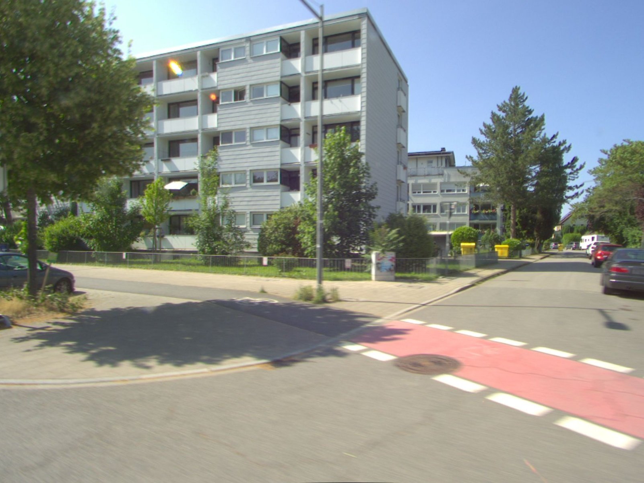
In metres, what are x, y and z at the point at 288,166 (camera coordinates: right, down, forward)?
(-2.06, -4.59, 25.37)

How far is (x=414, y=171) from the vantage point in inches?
2220

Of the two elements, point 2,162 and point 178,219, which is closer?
point 2,162

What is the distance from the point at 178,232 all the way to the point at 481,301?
25.4m

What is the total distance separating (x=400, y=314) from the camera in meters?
8.38

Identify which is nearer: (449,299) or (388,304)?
(388,304)

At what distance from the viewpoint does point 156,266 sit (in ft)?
66.9

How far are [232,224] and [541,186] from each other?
34128 mm

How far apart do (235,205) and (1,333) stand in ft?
53.8

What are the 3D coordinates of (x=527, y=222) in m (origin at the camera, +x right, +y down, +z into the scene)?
(26.79, -2.41, 50.01)

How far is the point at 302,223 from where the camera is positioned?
57.4ft

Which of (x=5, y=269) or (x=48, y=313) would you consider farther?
(x=5, y=269)

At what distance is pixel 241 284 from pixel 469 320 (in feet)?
25.7

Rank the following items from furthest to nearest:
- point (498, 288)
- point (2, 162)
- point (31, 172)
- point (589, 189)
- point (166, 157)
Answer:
point (589, 189) > point (166, 157) > point (498, 288) > point (2, 162) > point (31, 172)

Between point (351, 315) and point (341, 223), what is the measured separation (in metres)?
8.89

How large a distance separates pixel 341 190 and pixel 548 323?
1116cm

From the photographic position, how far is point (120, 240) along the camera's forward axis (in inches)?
963

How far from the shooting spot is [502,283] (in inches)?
560

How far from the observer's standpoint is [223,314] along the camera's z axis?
8.20 m

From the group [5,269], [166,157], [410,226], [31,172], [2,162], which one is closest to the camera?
[31,172]

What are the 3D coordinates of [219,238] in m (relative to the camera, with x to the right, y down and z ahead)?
(-5.65, -0.18, 22.35)

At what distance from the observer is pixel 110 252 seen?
971 inches

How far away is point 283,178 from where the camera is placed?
2611 cm
